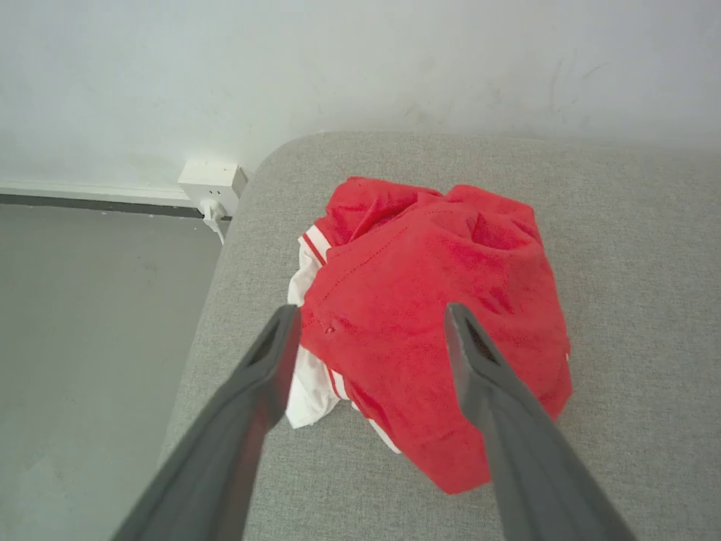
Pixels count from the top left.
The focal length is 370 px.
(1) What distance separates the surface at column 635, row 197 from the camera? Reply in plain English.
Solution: About 11.6 inches.
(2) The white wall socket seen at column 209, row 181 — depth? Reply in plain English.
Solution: It's 25.4 inches away.
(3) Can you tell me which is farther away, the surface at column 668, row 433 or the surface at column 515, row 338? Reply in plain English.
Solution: The farther one is the surface at column 668, row 433.
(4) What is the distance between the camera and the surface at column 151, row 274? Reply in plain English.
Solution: It's 29.8 inches away.
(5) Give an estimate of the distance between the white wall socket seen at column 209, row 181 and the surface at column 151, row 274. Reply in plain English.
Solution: About 9.8 inches apart.
